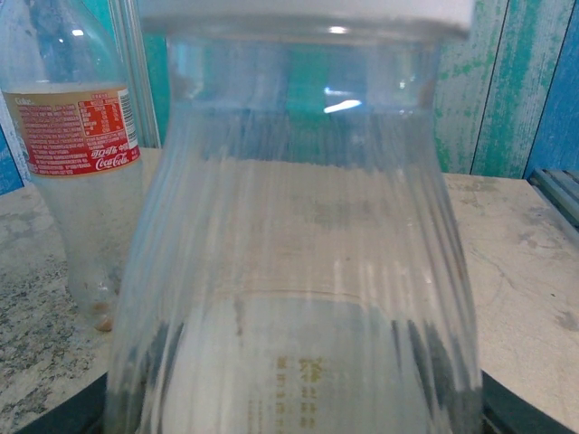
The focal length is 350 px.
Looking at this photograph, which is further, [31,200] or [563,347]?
[31,200]

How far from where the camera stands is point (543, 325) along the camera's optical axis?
25.4cm

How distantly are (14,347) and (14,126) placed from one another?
15.1 cm

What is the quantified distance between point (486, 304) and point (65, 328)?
12.49 inches

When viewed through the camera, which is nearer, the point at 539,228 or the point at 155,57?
the point at 539,228

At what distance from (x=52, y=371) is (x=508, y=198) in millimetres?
516

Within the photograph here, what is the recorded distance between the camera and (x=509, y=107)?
54.4cm

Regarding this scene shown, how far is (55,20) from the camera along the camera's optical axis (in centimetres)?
17.7

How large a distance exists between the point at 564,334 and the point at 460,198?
0.805 ft

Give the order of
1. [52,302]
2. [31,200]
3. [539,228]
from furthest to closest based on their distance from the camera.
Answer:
1. [31,200]
2. [539,228]
3. [52,302]

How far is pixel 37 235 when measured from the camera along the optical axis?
1.236ft

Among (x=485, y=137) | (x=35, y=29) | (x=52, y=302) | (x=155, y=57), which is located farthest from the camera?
(x=155, y=57)

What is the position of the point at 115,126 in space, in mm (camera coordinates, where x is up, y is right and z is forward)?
(52, -100, 199)

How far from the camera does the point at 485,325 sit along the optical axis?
0.835ft

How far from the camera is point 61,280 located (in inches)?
12.00

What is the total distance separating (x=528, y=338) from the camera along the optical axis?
0.796 ft

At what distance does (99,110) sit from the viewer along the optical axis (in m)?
0.190

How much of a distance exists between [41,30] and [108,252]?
131 millimetres

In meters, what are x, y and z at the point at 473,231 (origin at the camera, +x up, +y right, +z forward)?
(-0.016, 0.198, 0.382)

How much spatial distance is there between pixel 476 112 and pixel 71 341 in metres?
0.605

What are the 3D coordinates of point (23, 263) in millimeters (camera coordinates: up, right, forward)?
(-43, -251, 328)

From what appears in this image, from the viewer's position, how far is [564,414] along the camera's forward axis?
0.633 ft

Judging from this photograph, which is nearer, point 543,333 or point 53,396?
point 53,396
